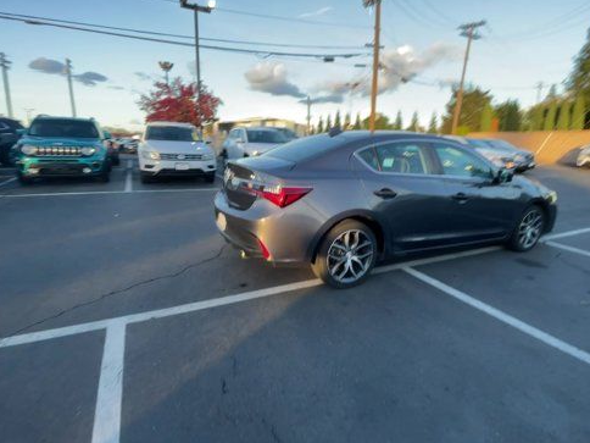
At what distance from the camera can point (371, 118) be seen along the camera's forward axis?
20294 millimetres

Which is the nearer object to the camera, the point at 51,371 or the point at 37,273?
the point at 51,371

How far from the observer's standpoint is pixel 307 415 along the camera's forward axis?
86.3 inches

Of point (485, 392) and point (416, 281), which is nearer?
point (485, 392)

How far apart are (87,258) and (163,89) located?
34957 mm

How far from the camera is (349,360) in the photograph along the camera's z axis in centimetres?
269

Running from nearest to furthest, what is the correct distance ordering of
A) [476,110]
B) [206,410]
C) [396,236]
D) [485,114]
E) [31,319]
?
[206,410] → [31,319] → [396,236] → [485,114] → [476,110]

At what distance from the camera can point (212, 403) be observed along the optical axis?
7.48 feet

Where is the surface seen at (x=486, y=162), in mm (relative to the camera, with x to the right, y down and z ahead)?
(2503, -766, 4570)

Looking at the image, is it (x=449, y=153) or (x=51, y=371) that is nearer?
(x=51, y=371)

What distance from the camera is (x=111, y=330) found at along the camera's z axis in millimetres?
3052

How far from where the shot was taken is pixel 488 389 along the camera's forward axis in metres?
2.40

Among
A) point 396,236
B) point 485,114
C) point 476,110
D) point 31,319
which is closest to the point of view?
point 31,319

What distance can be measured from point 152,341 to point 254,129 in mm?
10557

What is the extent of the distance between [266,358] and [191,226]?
12.6 ft

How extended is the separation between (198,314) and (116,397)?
1.05 meters

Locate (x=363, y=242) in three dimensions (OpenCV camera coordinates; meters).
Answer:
(0.74, 0.22, 3.83)

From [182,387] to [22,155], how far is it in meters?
8.92

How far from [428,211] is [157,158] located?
7552 mm

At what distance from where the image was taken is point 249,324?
10.4 ft

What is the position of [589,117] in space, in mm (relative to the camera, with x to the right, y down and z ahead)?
(25843, -9110, 30352)

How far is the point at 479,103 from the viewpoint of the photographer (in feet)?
192

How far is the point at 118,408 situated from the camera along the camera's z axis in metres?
2.24
